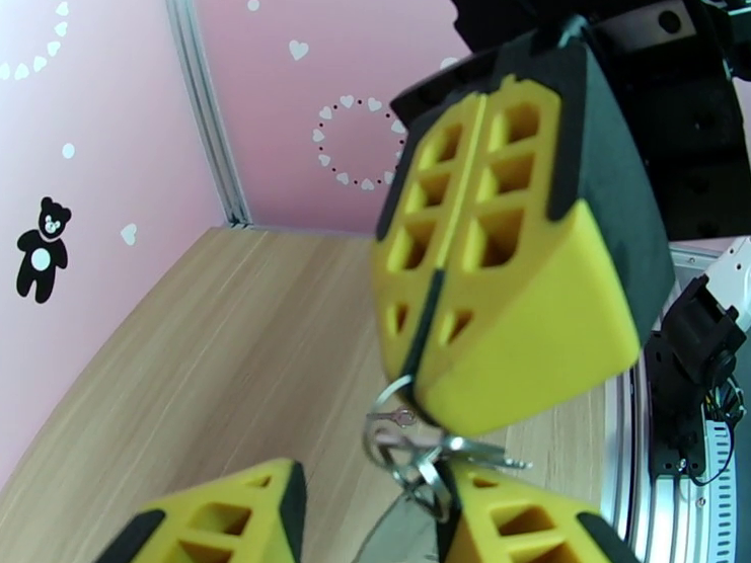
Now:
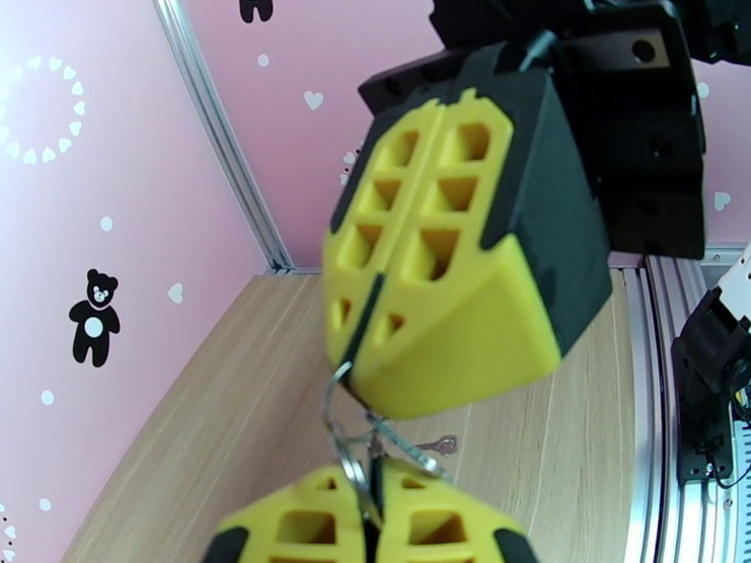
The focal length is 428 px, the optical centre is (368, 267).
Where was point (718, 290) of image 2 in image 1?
[704, 277]
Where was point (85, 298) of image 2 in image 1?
[36, 227]
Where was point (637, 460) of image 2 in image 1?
[607, 451]
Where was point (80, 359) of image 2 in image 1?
[23, 293]
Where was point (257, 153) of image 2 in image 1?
[231, 99]
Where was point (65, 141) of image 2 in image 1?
[40, 59]
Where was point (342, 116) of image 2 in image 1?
[326, 73]
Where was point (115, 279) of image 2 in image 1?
[68, 211]
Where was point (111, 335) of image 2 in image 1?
[58, 270]
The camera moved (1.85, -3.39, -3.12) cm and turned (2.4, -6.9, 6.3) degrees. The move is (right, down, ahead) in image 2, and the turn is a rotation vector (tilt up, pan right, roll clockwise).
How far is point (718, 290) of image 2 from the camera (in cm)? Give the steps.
In image 1: (704, 277)
Lens distortion: too large to triangulate
Depth by eye ≈ 28.8 cm
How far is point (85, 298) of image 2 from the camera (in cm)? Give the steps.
In image 1: (36, 227)
Lens distortion: too large to triangulate
Depth by eye ≈ 53.5 cm
